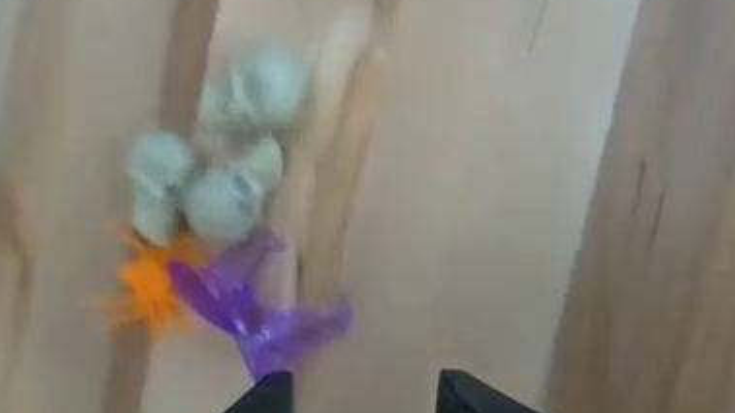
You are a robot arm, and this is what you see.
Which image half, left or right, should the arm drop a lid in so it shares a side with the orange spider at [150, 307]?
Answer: left
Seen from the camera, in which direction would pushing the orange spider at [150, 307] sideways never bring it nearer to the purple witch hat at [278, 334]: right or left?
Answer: left
